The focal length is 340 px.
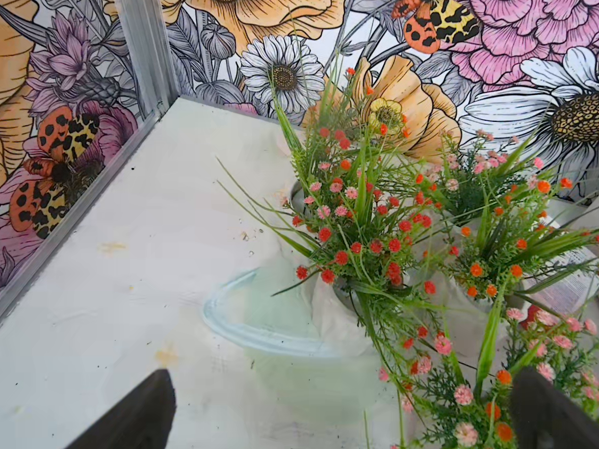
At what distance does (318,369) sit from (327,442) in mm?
57

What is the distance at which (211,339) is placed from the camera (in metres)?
0.362

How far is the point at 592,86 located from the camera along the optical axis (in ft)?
1.273

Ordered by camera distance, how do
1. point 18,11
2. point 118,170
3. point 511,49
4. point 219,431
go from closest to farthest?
point 219,431, point 18,11, point 511,49, point 118,170

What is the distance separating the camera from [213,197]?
17.93 inches

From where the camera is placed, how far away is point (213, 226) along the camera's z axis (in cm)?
43.3

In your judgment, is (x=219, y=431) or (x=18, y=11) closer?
(x=219, y=431)

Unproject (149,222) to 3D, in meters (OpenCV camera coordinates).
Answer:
(-0.172, -0.004, 0.432)

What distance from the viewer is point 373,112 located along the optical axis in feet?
1.683

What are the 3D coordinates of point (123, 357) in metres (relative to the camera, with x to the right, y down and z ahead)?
(-0.158, 0.112, 0.353)

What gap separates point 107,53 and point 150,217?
0.216 meters

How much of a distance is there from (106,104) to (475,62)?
1.644 feet

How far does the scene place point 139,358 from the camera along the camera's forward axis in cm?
35.2

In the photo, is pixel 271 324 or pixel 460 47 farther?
pixel 460 47

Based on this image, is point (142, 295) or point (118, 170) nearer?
point (142, 295)

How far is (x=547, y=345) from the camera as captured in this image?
20.8 cm

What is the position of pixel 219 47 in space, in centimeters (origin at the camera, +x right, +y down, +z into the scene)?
(-11.5, -24.7, 51.2)

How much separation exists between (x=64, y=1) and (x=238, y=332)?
0.375 m

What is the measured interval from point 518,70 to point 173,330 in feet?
1.634

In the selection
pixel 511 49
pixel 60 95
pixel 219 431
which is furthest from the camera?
pixel 60 95

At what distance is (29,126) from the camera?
0.400m

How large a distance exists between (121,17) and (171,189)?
22.5 centimetres

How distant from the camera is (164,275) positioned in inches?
15.60
